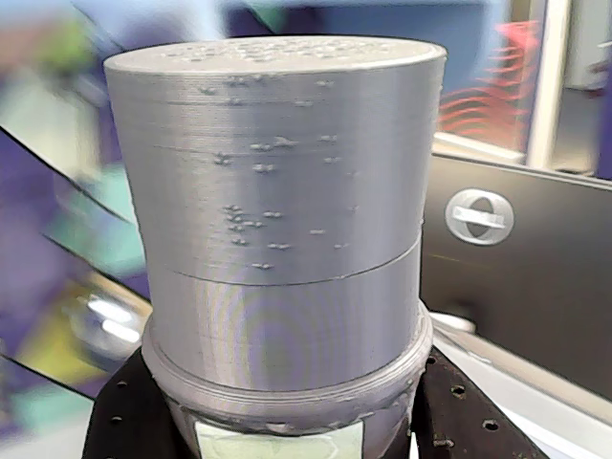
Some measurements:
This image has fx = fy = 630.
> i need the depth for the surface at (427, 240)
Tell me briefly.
About 25.1 inches.
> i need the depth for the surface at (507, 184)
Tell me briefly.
About 22.8 inches.
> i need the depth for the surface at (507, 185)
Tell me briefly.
About 22.8 inches.
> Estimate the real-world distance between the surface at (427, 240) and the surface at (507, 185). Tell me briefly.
Around 4.0 inches, point to point.
